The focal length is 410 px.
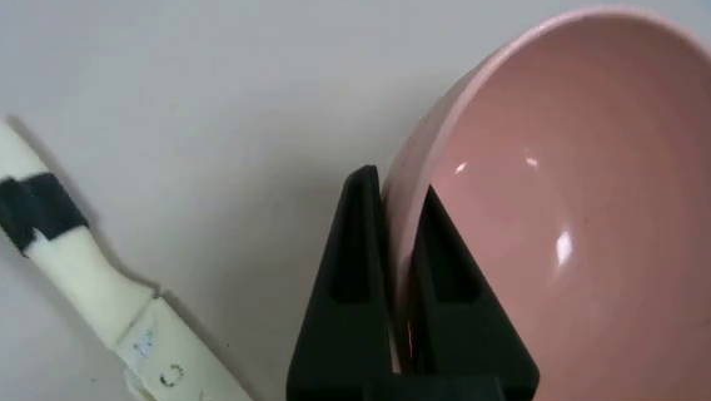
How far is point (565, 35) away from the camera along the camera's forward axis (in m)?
0.114

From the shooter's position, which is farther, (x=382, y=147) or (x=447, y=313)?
(x=382, y=147)

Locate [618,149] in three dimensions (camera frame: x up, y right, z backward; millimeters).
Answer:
(19, 98, -152)

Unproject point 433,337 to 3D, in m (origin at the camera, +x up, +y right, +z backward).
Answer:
(-0.024, 0.014, -0.070)

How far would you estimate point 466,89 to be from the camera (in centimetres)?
9.5

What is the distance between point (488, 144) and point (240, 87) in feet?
0.448

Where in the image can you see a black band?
[38,211]

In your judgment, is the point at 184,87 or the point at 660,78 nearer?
the point at 660,78

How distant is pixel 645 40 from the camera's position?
0.376 ft

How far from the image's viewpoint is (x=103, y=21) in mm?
212

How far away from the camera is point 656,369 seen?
0.485 ft

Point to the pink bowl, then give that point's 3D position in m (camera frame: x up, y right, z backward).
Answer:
(585, 188), at (0.005, 0.092, -0.162)

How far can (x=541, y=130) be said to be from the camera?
0.501ft

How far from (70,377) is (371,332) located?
5.54 inches

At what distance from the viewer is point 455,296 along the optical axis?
0.082 meters

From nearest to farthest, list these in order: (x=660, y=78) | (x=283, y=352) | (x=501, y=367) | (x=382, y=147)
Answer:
1. (x=501, y=367)
2. (x=660, y=78)
3. (x=283, y=352)
4. (x=382, y=147)

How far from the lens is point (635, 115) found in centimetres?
14.2

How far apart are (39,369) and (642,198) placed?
236 mm

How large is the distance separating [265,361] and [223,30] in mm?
178
